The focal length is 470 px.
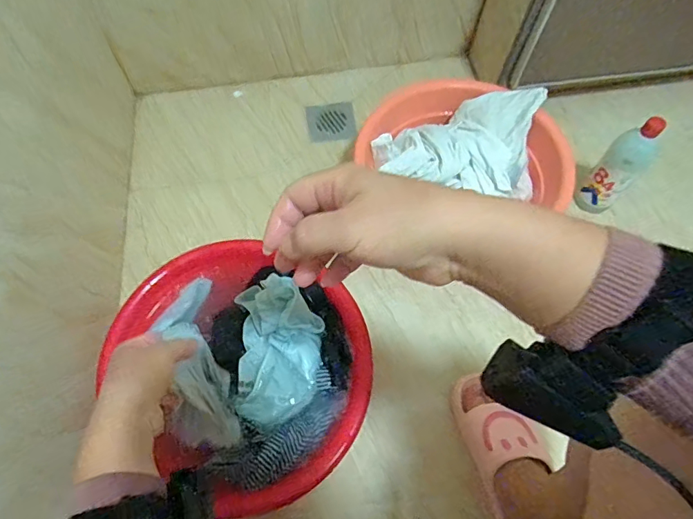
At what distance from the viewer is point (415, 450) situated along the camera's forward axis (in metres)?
0.68

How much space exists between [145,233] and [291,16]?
19.60 inches

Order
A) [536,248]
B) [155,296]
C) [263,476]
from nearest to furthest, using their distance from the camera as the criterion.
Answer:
[536,248]
[263,476]
[155,296]

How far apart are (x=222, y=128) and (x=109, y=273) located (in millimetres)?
372

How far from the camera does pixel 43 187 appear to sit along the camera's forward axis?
1.954 feet

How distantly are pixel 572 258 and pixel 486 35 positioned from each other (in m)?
0.89

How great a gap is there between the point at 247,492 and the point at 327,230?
1.425ft

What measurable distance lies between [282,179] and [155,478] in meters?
0.64

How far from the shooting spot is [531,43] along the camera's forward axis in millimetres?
819

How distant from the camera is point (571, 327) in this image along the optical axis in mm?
253

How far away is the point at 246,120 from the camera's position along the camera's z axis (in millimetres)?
941

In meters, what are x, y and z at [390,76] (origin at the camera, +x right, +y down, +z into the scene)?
(0.088, -0.385, 0.992)

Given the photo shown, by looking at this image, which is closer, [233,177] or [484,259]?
[484,259]

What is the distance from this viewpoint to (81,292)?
667 mm

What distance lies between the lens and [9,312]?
0.50 m

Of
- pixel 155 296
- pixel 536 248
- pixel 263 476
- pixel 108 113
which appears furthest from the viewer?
pixel 108 113

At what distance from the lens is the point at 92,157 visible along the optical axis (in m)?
0.76

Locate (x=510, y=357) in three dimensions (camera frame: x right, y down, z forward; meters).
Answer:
(0.093, 0.056, 0.278)

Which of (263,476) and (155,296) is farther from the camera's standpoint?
(155,296)

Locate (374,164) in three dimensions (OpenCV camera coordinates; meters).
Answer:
(0.046, -0.168, 0.833)

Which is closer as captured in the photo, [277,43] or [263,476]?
[263,476]

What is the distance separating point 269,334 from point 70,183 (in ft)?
1.25

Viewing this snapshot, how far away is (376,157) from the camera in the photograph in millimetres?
823
